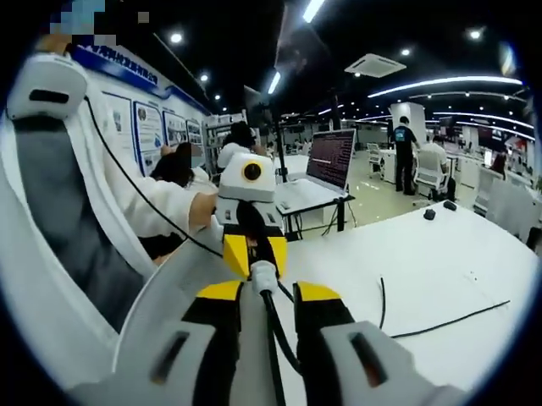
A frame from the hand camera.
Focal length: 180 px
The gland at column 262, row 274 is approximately 21 mm in width.
